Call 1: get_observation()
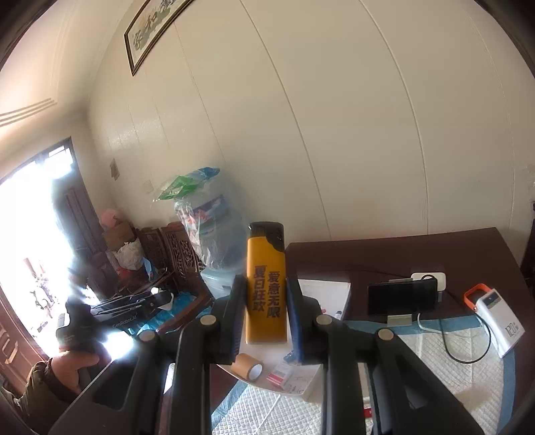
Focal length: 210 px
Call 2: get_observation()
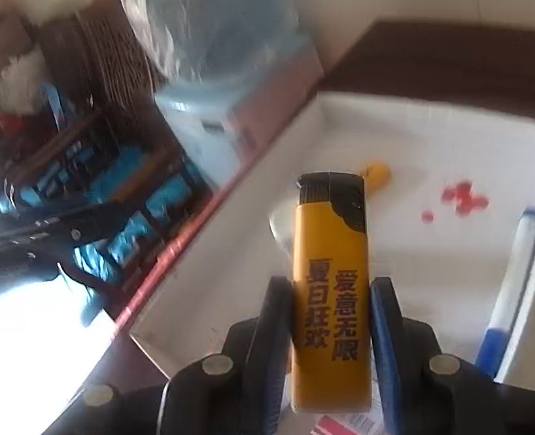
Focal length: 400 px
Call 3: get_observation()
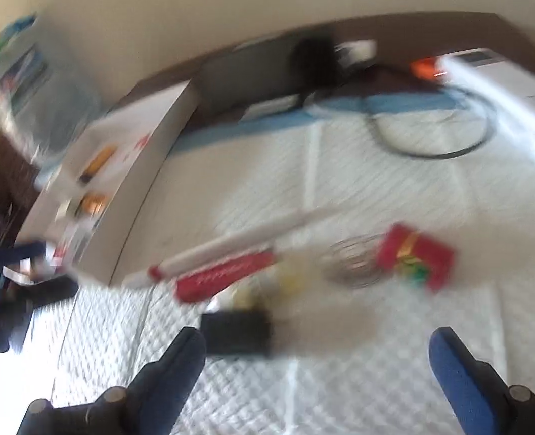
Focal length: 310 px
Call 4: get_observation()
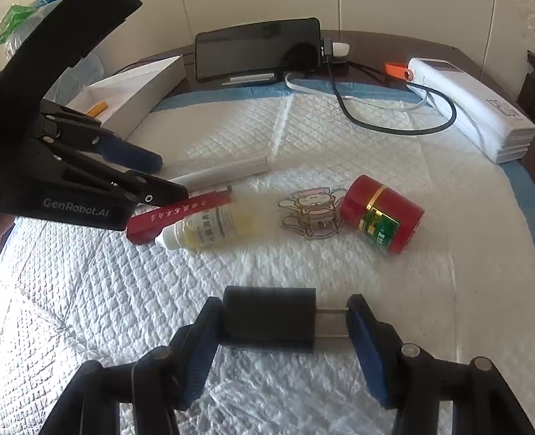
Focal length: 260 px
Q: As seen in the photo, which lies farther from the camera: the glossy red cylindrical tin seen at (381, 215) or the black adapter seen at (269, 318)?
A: The glossy red cylindrical tin
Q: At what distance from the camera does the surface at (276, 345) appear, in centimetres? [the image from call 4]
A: Around 9.5 cm
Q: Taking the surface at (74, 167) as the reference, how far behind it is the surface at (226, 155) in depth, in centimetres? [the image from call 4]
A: Around 10.2 cm
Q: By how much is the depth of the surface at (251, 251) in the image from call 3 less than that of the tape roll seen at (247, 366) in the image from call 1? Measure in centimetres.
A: 10.6 cm
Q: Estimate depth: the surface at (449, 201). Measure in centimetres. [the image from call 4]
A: Around 14.5 cm
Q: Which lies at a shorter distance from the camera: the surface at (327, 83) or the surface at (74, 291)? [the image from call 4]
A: The surface at (74, 291)
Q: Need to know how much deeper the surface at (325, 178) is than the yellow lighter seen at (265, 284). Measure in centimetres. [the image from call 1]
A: Around 56.7 cm
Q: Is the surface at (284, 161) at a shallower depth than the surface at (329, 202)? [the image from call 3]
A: No
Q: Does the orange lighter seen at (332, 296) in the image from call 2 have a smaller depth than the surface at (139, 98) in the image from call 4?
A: Yes
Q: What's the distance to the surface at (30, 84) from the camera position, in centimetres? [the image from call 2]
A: Around 160.8 cm
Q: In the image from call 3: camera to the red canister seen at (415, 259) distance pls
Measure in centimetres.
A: Around 14.4 cm
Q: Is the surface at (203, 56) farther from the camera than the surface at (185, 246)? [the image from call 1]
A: No
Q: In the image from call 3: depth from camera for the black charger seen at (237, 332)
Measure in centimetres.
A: Around 16.3 cm
